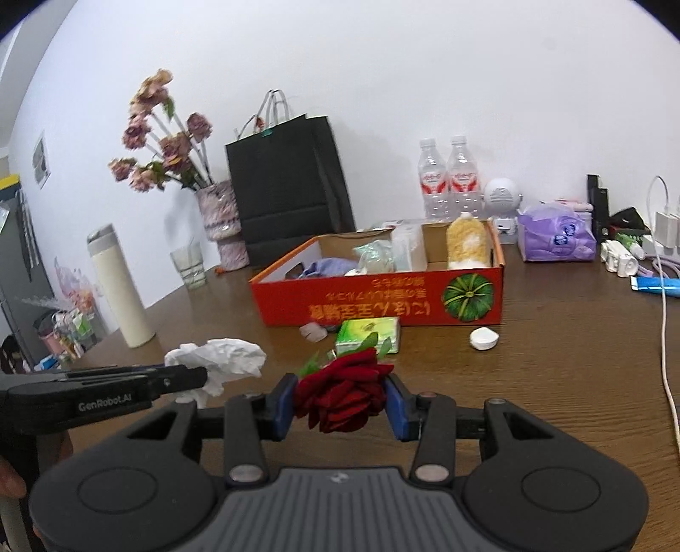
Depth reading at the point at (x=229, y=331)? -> 471 mm.
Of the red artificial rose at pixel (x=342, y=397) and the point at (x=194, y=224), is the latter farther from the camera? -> Yep.
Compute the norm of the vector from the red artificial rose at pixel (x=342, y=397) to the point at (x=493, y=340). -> 224 mm.
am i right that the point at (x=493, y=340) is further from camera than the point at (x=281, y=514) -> Yep.
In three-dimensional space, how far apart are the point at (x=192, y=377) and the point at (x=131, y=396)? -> 59 mm.
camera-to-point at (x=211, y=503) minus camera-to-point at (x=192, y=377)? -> -138 mm.
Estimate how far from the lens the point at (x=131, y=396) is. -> 125 mm.
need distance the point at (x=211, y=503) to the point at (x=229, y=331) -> 452 mm.
